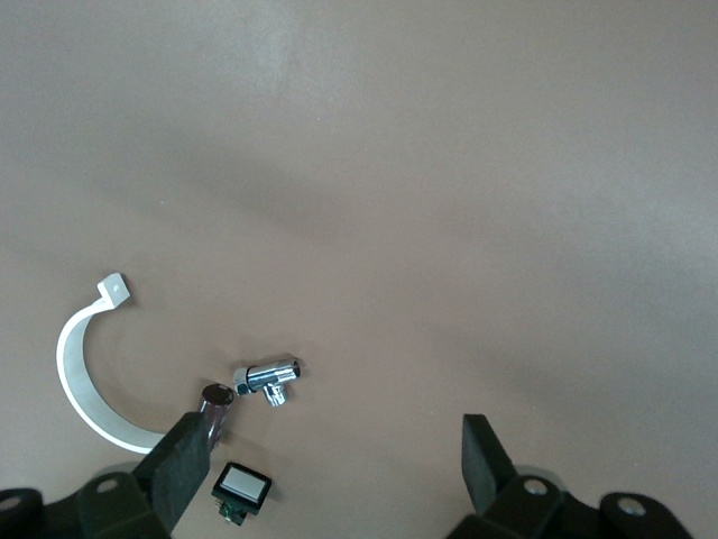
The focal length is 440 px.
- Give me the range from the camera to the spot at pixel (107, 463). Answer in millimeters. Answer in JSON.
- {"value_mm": 471}
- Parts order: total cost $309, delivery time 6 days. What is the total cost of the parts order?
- $309
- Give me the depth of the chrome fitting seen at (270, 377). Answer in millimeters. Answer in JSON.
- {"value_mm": 384}
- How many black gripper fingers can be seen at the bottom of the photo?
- Two
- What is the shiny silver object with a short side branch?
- It looks like a chrome pipe fitting or small valve.
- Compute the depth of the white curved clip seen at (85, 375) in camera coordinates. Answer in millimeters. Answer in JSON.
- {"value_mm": 436}
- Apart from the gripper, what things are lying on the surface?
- A white curved piece, a chrome fitting, a dark brown cylinder and a black switch-like part
